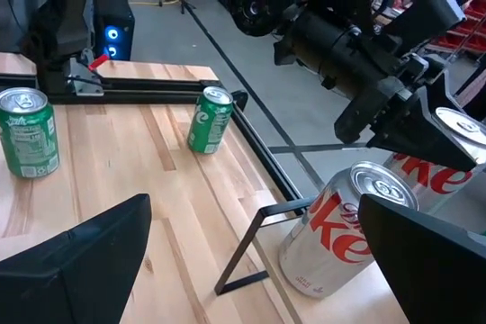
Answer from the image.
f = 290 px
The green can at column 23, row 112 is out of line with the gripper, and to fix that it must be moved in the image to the right.
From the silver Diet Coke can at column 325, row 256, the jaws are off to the left as seen in the photo.
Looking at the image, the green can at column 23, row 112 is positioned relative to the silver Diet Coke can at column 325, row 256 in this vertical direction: up.
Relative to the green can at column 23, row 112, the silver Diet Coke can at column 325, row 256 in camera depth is closer.
